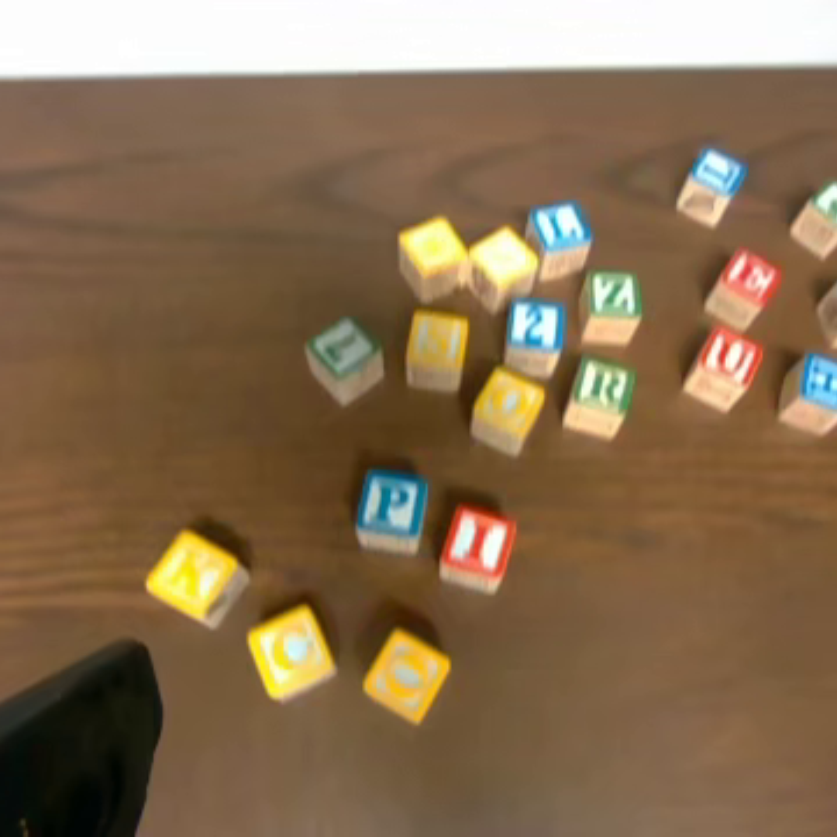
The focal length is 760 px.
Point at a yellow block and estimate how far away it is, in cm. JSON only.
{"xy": [287, 640], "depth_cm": 33.6}
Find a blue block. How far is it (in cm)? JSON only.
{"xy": [396, 491], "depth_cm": 37.0}
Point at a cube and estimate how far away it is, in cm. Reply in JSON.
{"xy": [198, 577], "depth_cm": 34.3}
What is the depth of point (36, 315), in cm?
41.9
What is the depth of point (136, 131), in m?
0.480
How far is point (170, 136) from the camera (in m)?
0.481
